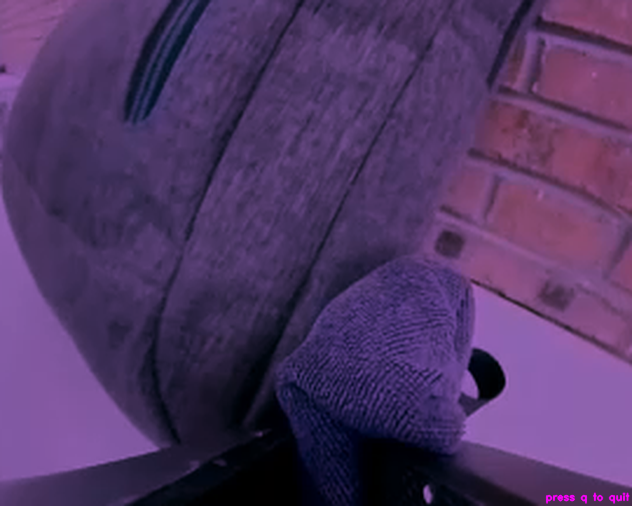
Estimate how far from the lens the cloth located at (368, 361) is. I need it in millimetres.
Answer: 93mm
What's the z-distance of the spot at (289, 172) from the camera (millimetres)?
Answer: 98mm
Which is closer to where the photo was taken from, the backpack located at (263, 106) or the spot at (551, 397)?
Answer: the backpack located at (263, 106)
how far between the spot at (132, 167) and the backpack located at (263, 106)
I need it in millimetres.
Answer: 46mm
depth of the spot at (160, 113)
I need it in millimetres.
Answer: 99mm
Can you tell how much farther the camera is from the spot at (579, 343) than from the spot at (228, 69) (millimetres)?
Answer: 183mm
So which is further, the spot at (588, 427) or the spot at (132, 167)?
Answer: the spot at (588, 427)
